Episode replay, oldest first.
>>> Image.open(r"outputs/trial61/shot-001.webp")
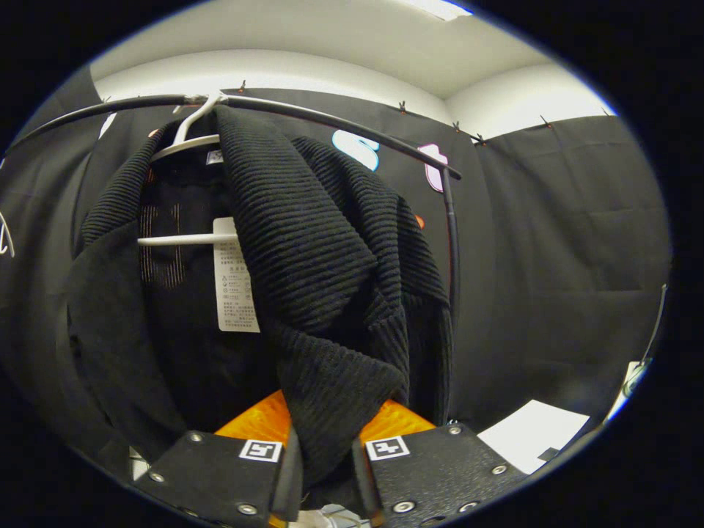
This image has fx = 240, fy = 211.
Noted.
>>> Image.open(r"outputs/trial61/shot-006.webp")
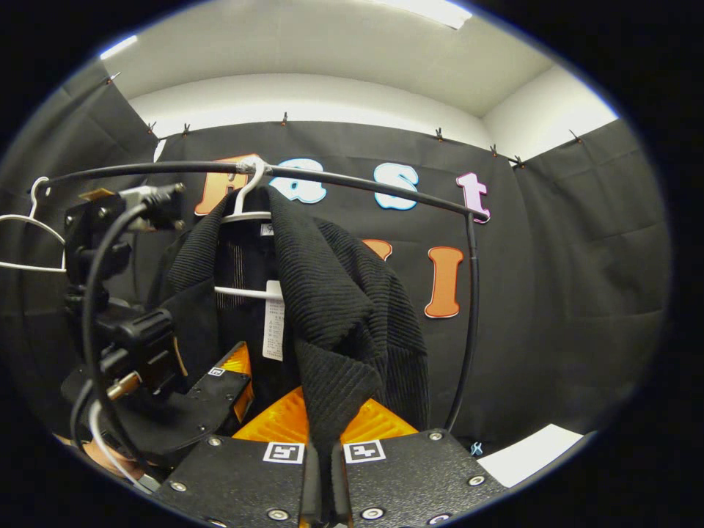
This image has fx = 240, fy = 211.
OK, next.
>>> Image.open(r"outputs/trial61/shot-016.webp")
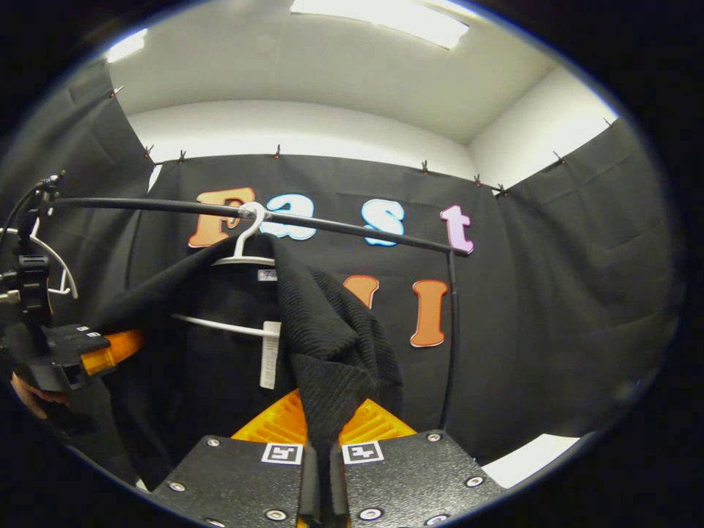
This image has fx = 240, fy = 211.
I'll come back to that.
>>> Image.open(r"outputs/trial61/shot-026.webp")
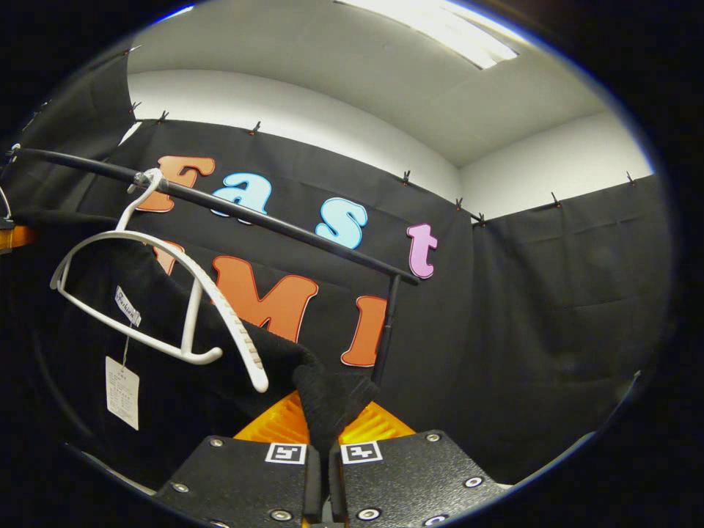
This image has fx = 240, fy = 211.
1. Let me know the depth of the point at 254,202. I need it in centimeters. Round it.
From where the picture was taken, the point at 254,202 is about 81 centimetres away.
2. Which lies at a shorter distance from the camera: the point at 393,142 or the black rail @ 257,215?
Between the point at 393,142 and the black rail @ 257,215, the lens is nearest to the black rail @ 257,215.
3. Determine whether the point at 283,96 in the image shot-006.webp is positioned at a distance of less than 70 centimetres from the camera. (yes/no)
No.
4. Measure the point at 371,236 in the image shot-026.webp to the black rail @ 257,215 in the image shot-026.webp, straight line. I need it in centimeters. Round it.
The black rail @ 257,215 in the image shot-026.webp lies at a distance from the point at 371,236 in the image shot-026.webp of about 70 centimetres.
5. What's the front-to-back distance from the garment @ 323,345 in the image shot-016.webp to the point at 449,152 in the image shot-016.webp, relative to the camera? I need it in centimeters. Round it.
The depth gap between the garment @ 323,345 in the image shot-016.webp and the farther point at 449,152 in the image shot-016.webp is 182 centimetres.
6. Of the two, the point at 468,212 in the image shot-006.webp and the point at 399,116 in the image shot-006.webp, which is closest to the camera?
Between the point at 468,212 in the image shot-006.webp and the point at 399,116 in the image shot-006.webp, the lens is nearest to the point at 468,212 in the image shot-006.webp.
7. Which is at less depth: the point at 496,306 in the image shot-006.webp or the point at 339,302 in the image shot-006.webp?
Between the point at 496,306 in the image shot-006.webp and the point at 339,302 in the image shot-006.webp, the one more in the foreground is the point at 339,302 in the image shot-006.webp.
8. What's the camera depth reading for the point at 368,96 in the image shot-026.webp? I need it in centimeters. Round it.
Relative to the camera, the point at 368,96 in the image shot-026.webp sits at a depth of 165 centimetres.
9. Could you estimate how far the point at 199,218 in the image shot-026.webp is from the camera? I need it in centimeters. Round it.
From where the picture was taken, the point at 199,218 in the image shot-026.webp is about 72 centimetres away.
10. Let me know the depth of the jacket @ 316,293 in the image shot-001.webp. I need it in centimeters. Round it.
The camera sees the jacket @ 316,293 in the image shot-001.webp at a depth of 10 centimetres.
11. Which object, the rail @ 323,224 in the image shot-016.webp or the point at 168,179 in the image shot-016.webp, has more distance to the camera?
Between the rail @ 323,224 in the image shot-016.webp and the point at 168,179 in the image shot-016.webp, the object deeper in the scene is the point at 168,179 in the image shot-016.webp.
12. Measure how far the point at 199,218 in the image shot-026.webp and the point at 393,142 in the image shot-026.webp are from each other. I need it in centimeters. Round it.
The vector from the point at 199,218 in the image shot-026.webp to the point at 393,142 in the image shot-026.webp has a length of 184 centimetres.
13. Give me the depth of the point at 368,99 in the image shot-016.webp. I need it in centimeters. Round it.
The photo places the point at 368,99 in the image shot-016.webp at a depth of 174 centimetres.
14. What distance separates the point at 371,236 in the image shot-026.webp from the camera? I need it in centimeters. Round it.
Looking through the camera, the point at 371,236 in the image shot-026.webp is about 94 centimetres away.
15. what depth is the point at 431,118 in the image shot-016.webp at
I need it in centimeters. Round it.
Looking through the camera, the point at 431,118 in the image shot-016.webp is about 185 centimetres away.
